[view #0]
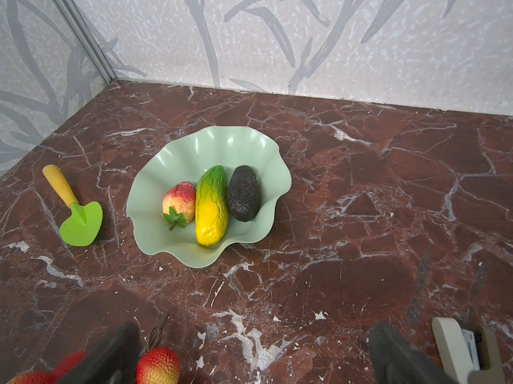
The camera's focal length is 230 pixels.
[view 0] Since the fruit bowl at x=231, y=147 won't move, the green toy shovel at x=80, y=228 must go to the right in the image to meet it.
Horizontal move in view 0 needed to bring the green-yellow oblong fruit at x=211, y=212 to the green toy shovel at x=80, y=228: left.
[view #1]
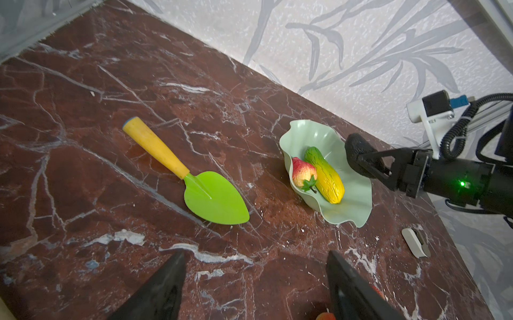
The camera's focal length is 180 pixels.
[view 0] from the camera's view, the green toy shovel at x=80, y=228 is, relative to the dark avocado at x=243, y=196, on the left.
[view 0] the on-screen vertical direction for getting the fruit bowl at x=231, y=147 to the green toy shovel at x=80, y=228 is down
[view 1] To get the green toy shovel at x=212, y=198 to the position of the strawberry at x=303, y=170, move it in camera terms 15.8 cm to the right, 3.6 cm up and 6.6 cm forward.
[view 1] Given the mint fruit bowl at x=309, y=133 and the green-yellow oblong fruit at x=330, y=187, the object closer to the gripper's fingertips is the green-yellow oblong fruit.
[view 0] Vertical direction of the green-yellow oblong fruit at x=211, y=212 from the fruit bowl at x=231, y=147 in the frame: down
